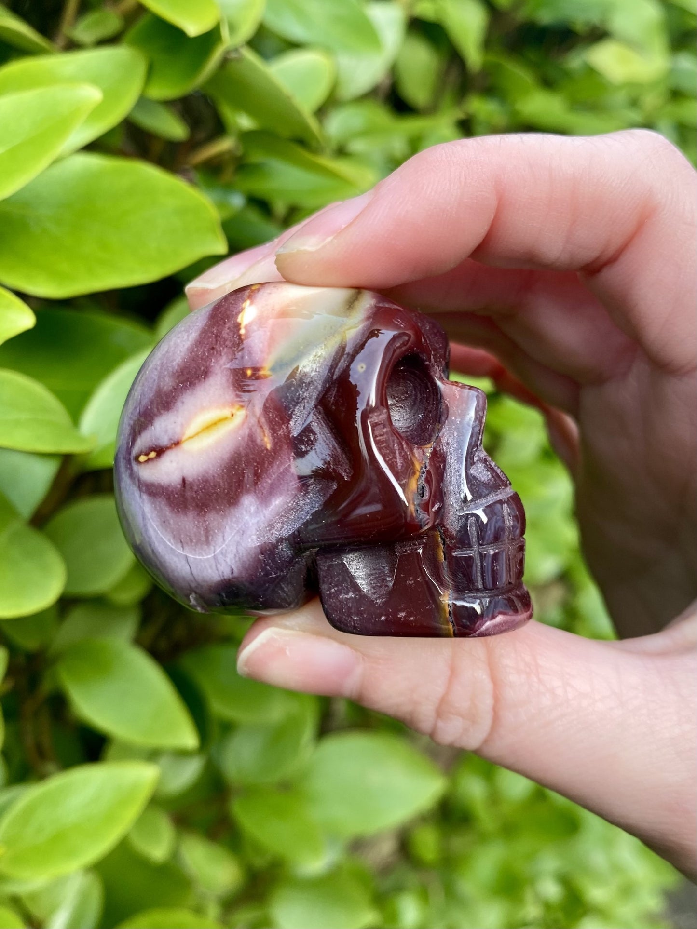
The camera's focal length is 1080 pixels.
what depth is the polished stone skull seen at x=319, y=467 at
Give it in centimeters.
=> Looking through the camera, the polished stone skull seen at x=319, y=467 is about 13.1 cm away.
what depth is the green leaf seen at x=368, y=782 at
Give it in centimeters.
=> Looking through the camera, the green leaf seen at x=368, y=782 is about 19.9 cm away.
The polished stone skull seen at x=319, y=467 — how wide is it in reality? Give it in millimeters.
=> From the image, the width of the polished stone skull seen at x=319, y=467 is estimated at 42 mm.
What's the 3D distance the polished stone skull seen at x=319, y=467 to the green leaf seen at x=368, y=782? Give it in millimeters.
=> Measured point to point, the polished stone skull seen at x=319, y=467 and the green leaf seen at x=368, y=782 are 89 mm apart.
